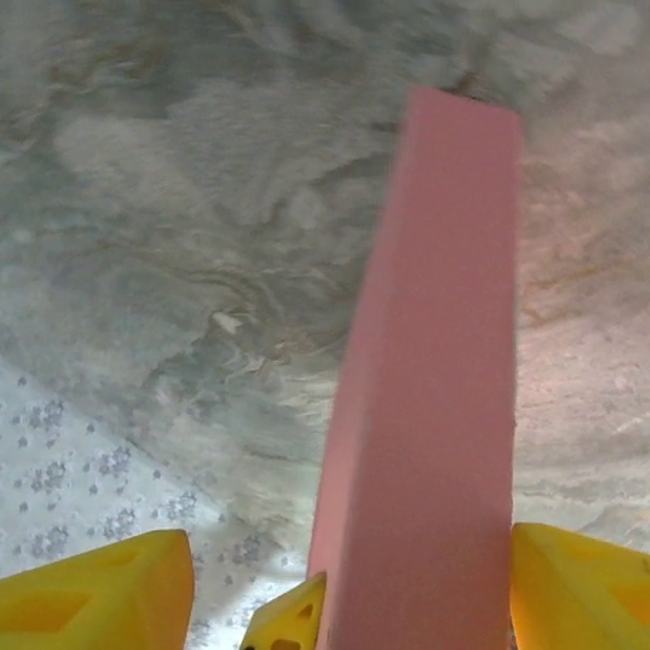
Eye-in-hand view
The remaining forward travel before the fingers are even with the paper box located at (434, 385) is 1.8 cm.
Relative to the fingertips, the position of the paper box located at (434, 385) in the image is higher.
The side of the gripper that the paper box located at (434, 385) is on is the right.
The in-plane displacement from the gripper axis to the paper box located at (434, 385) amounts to 1.5 cm right and 2.2 cm up.
